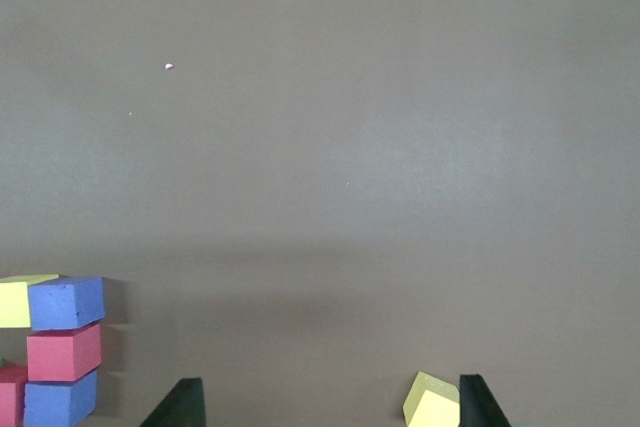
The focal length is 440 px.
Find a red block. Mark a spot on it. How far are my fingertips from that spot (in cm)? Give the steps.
Where the fingertips would meet: pixel (333, 381), depth ≈ 16.4 cm
Red block: pixel (61, 355), depth ≈ 55.9 cm
Ahead = object depth − fingertip depth = 55.9 − 16.4 = 39.5 cm
Right of the fingertips ≈ -38.0 cm
Down from the fingertips ≈ 11.2 cm
Total distance = √(ahead² + right² + down²) = √(39.5² + (-38.0)² + 11.2²) = 55.9 cm
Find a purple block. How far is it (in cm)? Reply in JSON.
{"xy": [63, 302], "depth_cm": 55.3}
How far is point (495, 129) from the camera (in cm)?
60.0
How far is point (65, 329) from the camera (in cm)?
57.8
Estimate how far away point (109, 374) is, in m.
0.622
